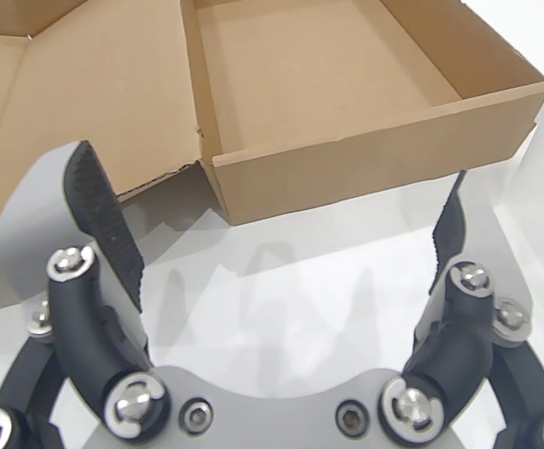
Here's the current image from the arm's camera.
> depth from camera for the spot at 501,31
35.7 centimeters
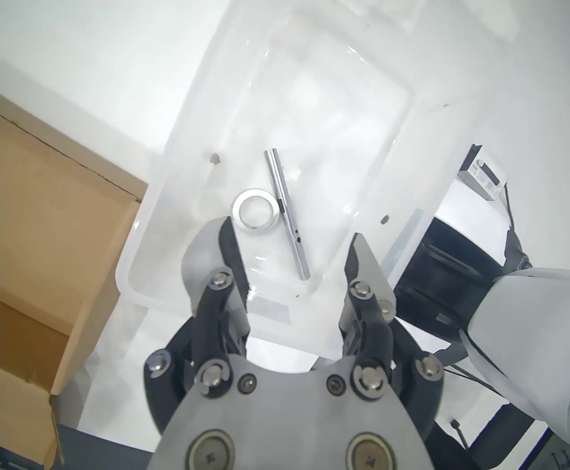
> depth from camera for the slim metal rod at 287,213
25.1 centimeters
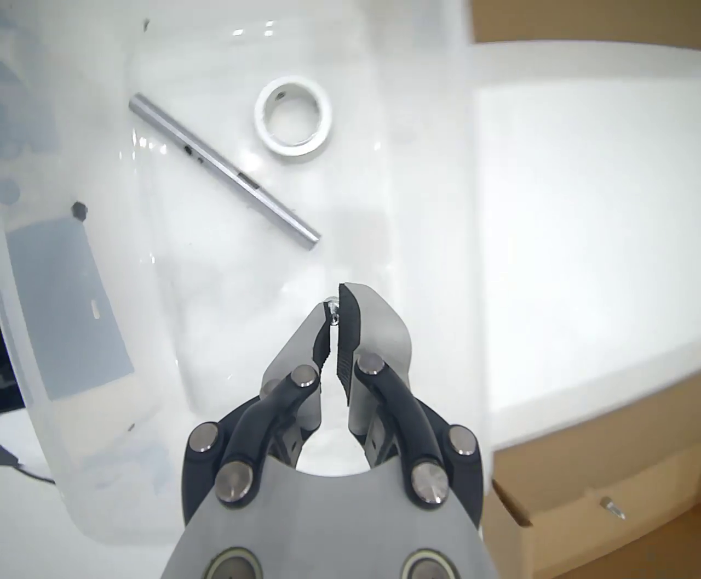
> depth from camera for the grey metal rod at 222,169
18.7 centimeters
